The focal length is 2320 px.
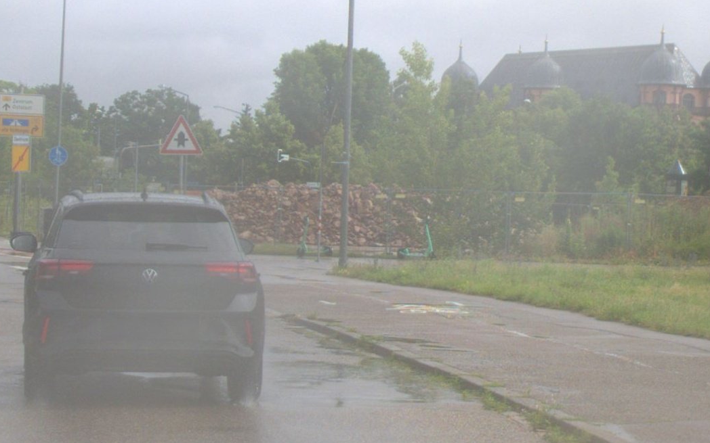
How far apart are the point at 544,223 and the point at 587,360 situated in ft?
152

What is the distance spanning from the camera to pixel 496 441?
15.2 m

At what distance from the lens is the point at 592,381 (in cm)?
1982

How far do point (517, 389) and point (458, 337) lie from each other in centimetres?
705

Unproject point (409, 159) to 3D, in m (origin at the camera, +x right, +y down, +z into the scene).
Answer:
(1.62, -1.85, 69.17)

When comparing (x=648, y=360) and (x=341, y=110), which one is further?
(x=341, y=110)

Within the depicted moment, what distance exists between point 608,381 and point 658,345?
194 inches

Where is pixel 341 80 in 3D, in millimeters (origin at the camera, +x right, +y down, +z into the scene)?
(-261, -2618, 43513)

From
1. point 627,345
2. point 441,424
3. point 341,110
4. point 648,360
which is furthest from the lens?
point 341,110

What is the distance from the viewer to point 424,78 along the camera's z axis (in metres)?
69.5

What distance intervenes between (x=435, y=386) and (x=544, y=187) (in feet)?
163

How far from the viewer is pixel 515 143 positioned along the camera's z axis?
68078 millimetres

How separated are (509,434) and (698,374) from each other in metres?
5.26

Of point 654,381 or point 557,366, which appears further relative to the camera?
point 557,366

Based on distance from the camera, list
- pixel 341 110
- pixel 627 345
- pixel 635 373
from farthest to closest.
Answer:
pixel 341 110 > pixel 627 345 > pixel 635 373

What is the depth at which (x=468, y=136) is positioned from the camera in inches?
2747

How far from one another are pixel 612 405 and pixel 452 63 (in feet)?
171

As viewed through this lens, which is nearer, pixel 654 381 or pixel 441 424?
pixel 441 424

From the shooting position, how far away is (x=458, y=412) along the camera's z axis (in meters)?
17.5

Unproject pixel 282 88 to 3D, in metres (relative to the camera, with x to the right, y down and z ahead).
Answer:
(-1.36, -2.47, 43.38)

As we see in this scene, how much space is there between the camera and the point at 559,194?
68.6 metres

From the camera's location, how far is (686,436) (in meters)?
15.3

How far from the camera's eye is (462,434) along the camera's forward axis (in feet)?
52.5
